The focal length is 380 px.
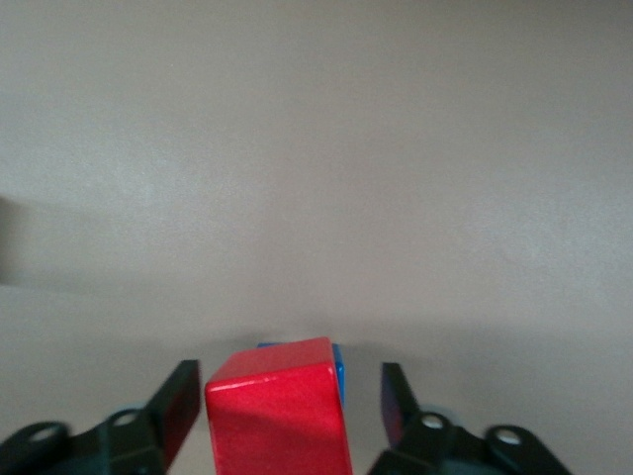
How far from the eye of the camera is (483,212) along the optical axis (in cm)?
24.1

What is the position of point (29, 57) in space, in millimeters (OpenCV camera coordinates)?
(-186, -116, 243)

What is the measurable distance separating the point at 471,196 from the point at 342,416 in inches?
6.40

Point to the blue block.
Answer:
[339,370]

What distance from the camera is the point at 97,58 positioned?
0.24 m

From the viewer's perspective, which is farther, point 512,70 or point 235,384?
point 512,70

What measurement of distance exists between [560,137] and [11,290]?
0.36m

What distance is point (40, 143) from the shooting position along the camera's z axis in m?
0.24

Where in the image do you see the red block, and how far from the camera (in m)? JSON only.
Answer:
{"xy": [276, 411], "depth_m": 0.138}

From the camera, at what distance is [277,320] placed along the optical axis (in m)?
0.24

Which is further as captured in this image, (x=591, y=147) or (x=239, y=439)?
(x=591, y=147)

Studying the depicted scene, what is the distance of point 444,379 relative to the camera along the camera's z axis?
9.29 inches

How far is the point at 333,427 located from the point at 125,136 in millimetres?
212

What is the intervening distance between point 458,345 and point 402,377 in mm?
115

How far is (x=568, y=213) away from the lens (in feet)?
0.79

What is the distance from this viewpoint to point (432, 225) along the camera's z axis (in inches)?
9.47

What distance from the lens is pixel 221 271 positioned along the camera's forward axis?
0.24m

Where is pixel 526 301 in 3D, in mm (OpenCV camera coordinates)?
(131, 39, 239)
